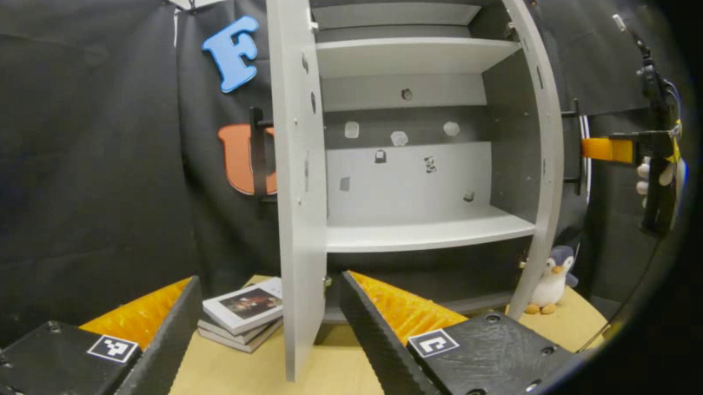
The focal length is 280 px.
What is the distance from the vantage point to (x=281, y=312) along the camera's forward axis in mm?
697

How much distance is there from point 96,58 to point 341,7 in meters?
0.757

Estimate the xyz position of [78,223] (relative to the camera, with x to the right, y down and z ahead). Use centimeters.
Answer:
(-76.4, 13.4, 51.4)

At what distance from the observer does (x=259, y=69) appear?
0.900 metres

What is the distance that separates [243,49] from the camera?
2.853 feet

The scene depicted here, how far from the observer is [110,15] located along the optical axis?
445 mm

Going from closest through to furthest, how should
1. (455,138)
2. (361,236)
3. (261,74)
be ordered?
1. (361,236)
2. (455,138)
3. (261,74)

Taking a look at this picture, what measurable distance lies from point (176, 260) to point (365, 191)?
788 mm

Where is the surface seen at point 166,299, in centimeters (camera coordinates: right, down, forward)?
(-8.6, 6.3, 10.8)

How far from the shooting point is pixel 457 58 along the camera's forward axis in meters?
0.562

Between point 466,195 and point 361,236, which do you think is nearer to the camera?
point 361,236

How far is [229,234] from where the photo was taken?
105.1cm

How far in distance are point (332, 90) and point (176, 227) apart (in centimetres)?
80.8

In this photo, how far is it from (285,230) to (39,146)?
0.743 metres

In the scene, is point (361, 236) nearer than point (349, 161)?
Yes

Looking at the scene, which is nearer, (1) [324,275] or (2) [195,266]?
(1) [324,275]

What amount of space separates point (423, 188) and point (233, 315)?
2.117ft

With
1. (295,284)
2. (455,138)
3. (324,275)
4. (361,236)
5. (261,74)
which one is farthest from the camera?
(261,74)

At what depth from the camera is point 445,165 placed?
0.755 m

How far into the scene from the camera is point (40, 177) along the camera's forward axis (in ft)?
1.234

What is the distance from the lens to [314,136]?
1.261ft

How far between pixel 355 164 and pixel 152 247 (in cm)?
78.3

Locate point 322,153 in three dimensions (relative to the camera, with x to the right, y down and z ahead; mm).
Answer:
(-48, -86, 469)
